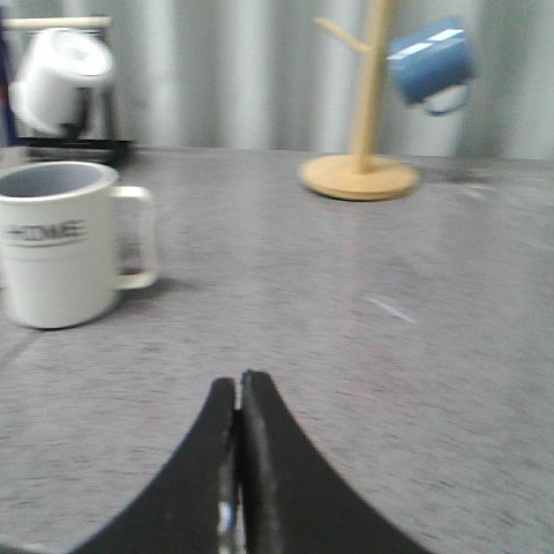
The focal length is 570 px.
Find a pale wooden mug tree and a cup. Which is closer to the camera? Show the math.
Pale wooden mug tree: pixel (357, 176), depth ~ 63.0 cm
Cup: pixel (50, 212), depth ~ 34.9 cm
Depths: 34.9 < 63.0
Closer to the camera: cup
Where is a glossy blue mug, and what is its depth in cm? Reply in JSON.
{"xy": [429, 60], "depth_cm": 53.9}
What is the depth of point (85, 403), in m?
0.322
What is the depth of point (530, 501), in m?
0.255
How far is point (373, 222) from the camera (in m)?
0.545
